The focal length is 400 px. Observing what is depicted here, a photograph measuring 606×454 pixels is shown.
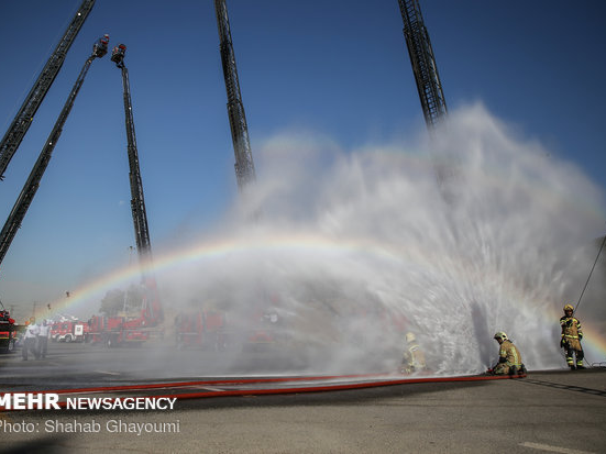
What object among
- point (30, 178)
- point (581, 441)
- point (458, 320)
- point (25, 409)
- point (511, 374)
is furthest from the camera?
point (30, 178)

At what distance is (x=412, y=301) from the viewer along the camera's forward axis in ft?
46.0

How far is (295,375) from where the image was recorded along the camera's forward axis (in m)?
11.7

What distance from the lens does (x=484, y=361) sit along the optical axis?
1349cm

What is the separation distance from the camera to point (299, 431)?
4.81 meters

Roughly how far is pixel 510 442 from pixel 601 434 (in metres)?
1.33

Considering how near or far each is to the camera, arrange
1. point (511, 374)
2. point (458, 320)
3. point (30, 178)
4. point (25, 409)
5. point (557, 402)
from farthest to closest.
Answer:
point (30, 178) > point (458, 320) > point (511, 374) > point (557, 402) > point (25, 409)

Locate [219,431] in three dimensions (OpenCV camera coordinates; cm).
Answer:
(-98, 241, 473)

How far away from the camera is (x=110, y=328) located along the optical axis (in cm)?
3423

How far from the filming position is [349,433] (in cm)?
480

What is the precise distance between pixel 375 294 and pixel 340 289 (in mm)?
2095

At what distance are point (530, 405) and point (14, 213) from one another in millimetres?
34995

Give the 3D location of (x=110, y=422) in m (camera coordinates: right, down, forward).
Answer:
(-2.43, 2.47, 5.10)

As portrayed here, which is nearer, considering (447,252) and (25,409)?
(25,409)

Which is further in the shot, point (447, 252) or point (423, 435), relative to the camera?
point (447, 252)

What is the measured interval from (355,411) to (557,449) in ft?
8.61

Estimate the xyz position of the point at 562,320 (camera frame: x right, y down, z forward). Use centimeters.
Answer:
(833, 300, 1265)

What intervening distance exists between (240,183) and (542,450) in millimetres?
26830

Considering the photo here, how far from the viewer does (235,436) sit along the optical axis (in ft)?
14.8

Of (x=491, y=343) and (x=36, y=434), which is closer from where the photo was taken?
(x=36, y=434)

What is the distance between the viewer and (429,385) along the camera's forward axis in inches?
340

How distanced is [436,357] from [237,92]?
24585mm

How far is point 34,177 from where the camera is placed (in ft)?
106
